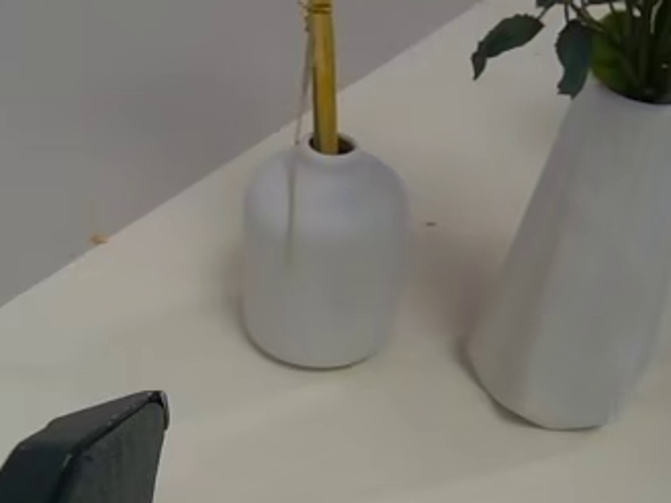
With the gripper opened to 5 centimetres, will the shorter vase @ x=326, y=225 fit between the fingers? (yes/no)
No.
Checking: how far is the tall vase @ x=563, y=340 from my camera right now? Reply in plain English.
Roughly 31.6 centimetres from the viewpoint.
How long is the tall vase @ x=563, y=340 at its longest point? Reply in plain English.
Around 13.3 centimetres, longest side.
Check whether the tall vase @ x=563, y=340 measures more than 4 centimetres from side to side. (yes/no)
Yes.
